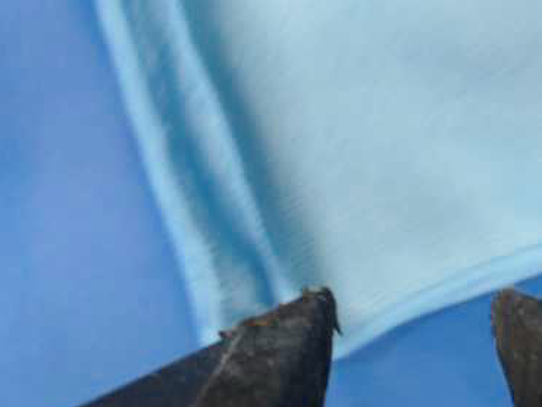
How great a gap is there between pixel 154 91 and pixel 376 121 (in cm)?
6.1

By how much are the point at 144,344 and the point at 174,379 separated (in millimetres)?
160

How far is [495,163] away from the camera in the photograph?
0.818ft

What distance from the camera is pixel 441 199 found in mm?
251

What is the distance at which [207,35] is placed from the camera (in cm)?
26.3

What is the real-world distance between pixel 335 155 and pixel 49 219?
80mm

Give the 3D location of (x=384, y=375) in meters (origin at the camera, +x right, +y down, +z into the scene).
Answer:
(0.030, 0.046, 0.254)

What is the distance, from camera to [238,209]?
259 millimetres

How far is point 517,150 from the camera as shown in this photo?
249 mm

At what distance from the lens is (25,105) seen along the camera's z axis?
0.879 feet

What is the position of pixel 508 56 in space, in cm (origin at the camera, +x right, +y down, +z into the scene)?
(6.2, -3.9, 25.0)

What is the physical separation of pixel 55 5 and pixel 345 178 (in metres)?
0.093

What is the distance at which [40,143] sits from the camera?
0.266 metres

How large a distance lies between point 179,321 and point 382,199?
6.4cm

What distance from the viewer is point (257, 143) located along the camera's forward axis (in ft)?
0.851

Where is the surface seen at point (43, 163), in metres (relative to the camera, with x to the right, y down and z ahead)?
(-0.062, -0.011, 0.266)

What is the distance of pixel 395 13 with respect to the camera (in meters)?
0.254

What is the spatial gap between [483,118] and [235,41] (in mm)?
69
